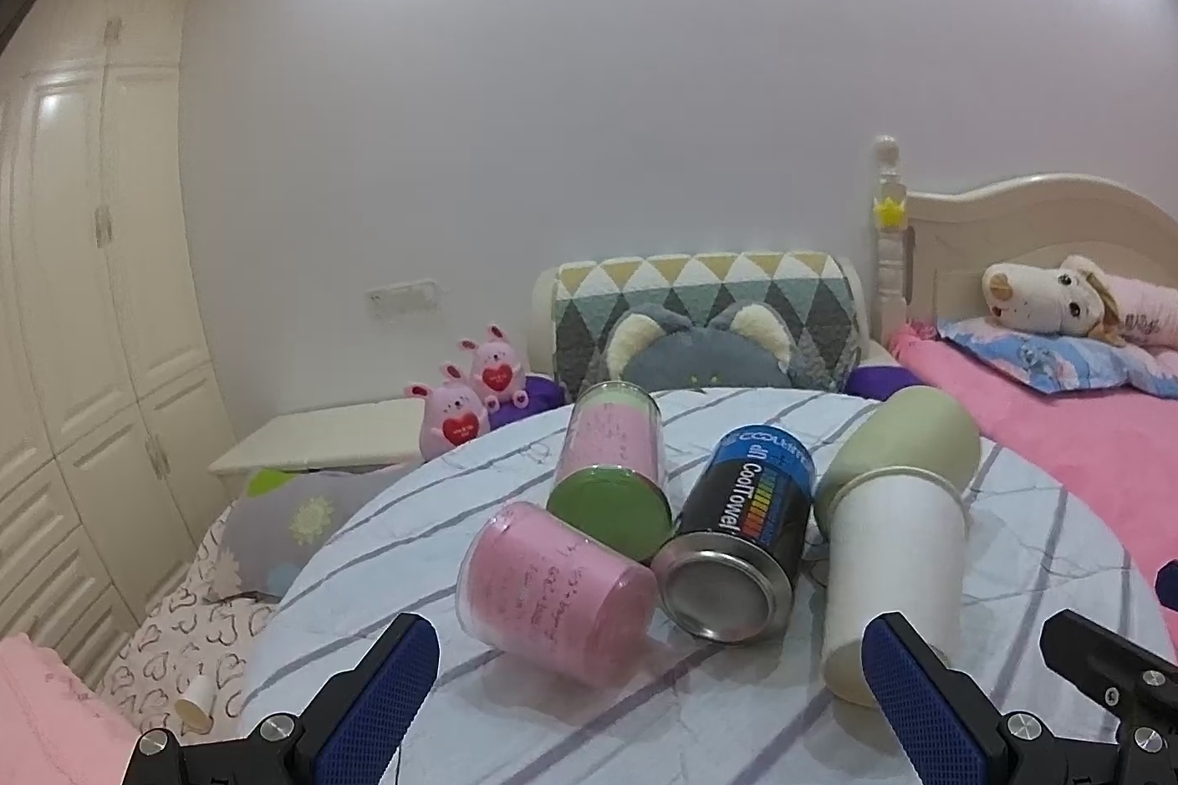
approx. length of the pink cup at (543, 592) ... 3 in.
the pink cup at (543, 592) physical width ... 2 in.
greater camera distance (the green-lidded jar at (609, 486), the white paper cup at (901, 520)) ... The green-lidded jar.
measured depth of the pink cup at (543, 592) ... 8 in.
